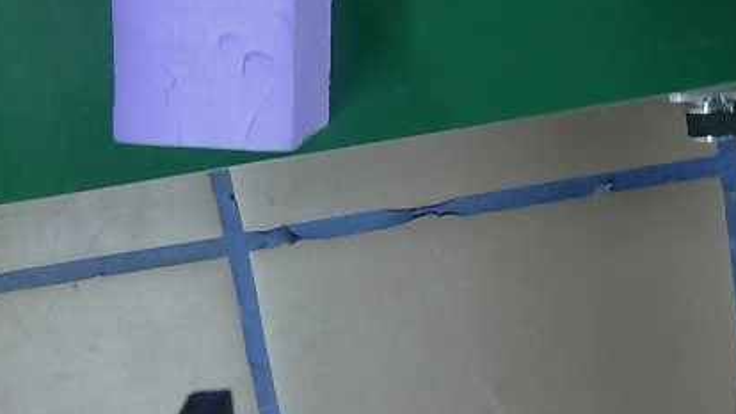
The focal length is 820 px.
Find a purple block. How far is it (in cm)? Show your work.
Pixel: (221, 34)
Opposite edges: (114, 47), (329, 52)
Apparent span = √((329 − 114)² + (52 − 47)²) = 215 px
Real span ≈ 7.2 cm
Depth = focal length × real span ÷ apparent span = 820 × 7.2 ÷ 215 = 27.5 cm
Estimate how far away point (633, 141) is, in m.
0.391
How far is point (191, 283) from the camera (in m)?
0.407
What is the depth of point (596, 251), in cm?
39.9
